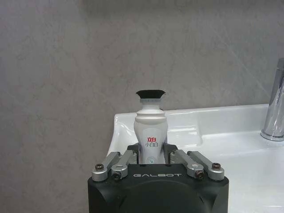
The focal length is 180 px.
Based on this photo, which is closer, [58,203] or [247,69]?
[247,69]

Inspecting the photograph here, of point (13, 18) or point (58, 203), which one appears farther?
point (58, 203)

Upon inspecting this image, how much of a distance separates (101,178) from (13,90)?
43.4cm

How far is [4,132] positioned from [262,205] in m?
0.630

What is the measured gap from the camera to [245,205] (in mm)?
348

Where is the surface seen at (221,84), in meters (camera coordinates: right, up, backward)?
(0.206, 0.067, -0.459)

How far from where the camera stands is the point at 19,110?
44.6cm

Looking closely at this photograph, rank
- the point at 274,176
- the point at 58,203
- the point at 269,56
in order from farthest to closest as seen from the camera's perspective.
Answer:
the point at 58,203 > the point at 269,56 > the point at 274,176

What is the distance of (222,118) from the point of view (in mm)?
452

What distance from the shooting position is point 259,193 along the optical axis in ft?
1.203

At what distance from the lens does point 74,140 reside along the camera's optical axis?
47.5 centimetres

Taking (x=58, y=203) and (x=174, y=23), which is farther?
(x=58, y=203)

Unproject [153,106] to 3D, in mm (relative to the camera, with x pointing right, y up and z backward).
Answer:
(12, 3, -210)

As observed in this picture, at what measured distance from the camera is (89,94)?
0.446m

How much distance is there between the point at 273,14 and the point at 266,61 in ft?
0.364

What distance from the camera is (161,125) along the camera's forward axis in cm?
20.6

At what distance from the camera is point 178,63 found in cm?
43.9

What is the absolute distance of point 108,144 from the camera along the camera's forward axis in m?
0.484

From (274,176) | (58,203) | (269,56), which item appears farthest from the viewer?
(58,203)

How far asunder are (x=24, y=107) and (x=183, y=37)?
0.439 m

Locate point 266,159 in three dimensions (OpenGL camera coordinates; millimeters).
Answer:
(268, -108, -379)

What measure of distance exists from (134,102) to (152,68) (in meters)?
0.098

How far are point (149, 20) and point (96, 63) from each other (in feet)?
0.531
